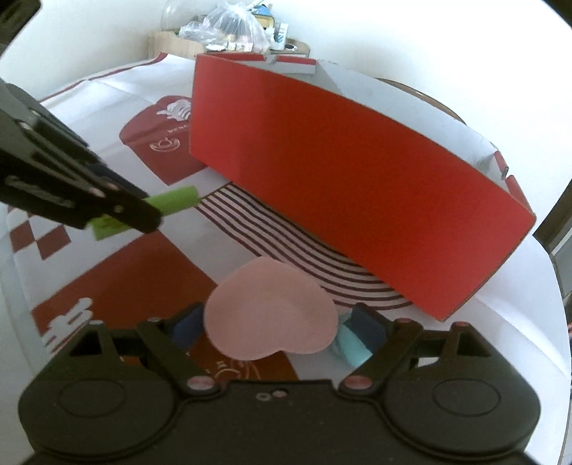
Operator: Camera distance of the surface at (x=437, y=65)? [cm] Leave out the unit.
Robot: 71.4
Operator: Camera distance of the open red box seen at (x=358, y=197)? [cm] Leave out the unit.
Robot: 16.2
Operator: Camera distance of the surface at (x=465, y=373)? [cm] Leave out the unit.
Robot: 5.2
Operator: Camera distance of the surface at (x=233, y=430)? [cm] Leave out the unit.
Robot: 4.2
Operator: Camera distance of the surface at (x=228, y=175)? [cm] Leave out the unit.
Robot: 23.3
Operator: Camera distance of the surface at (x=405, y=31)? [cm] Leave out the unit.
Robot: 69.9
